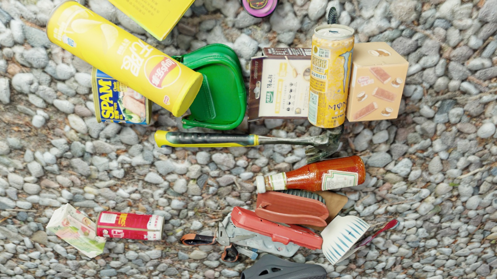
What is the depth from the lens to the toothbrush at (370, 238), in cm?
84.3
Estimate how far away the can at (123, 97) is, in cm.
57.9
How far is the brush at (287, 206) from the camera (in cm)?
71.3
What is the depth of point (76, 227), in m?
0.734
